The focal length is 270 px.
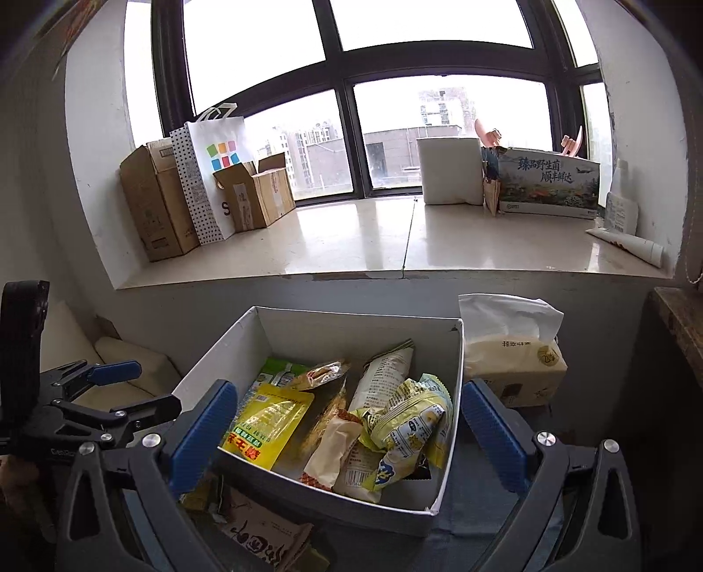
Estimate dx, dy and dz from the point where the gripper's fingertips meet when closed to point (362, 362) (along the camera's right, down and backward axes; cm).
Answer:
(2.0, 3.9, -22.0)

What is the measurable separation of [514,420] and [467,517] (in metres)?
0.218

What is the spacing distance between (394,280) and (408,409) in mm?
227

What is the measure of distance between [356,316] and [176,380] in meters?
0.794

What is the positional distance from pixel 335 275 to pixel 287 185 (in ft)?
1.993

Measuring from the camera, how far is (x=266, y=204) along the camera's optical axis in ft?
2.447

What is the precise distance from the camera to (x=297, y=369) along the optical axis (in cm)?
38.4

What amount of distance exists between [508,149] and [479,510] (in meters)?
0.654

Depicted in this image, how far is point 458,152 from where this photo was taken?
0.546 meters

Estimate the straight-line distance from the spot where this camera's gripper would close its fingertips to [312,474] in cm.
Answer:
12.1

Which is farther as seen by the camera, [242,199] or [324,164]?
[324,164]

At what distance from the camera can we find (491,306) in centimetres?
27.5

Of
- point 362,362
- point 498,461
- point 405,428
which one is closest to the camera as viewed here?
point 498,461

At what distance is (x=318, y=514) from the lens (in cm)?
22.4

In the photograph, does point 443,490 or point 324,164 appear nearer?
point 443,490

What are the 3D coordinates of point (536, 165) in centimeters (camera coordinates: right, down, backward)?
(43.4, -31.7, -44.3)

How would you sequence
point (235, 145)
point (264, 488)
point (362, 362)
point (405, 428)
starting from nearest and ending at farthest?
point (405, 428), point (264, 488), point (362, 362), point (235, 145)

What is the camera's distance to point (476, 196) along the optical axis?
59.5cm

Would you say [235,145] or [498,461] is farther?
[235,145]

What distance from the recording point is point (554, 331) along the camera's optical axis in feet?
0.791

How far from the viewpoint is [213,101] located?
785 millimetres

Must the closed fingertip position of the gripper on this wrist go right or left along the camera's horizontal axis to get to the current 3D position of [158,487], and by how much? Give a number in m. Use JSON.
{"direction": "left", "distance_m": 0.049}

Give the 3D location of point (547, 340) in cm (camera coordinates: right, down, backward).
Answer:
(23.4, 4.1, -25.0)

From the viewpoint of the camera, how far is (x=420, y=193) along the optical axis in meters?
0.802

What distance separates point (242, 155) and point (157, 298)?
57.3cm

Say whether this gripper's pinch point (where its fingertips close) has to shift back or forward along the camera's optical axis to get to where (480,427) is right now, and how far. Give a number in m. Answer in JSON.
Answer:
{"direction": "back", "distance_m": 0.042}

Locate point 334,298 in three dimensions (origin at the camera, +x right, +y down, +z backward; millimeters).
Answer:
(-20, -10, -430)
